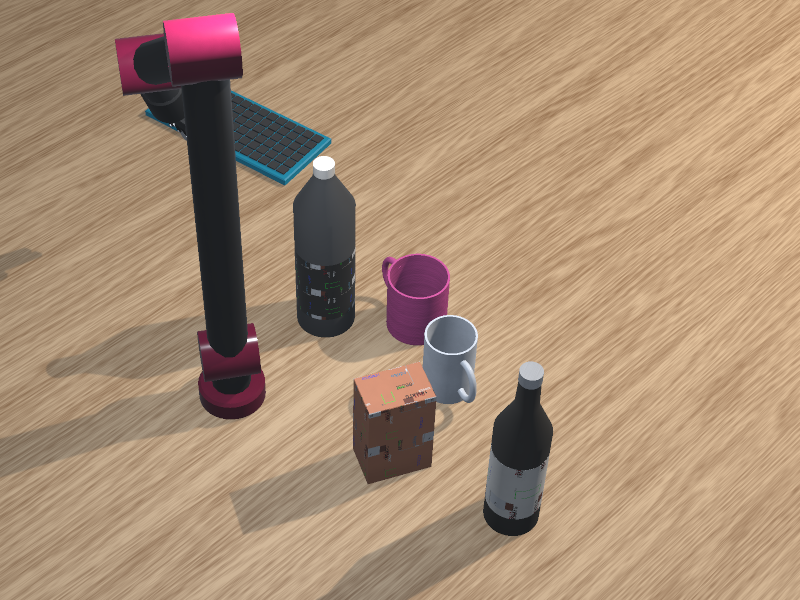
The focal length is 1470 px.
Q1. How much is the distance from the bottle at x=325, y=252 to the spot at pixel x=520, y=506? Roughly is fine. Tell me briefly.
A1. It comes to 0.5 m.

Q2. How much is the distance from the mug at x=448, y=367 to the spot at pixel x=730, y=377? Roughly is fine. Tell me briefly.
A2. It comes to 0.4 m.

Q3. How much is the distance from the box at x=393, y=422 to the spot at pixel x=440, y=197? Roughly is fine. Tell me briefly.
A3. It comes to 0.6 m.

Q4. How much is the distance from the spot at pixel x=341, y=170 to the spot at pixel x=372, y=555? Roughly is fine. Tell me briefly.
A4. It comes to 0.8 m.

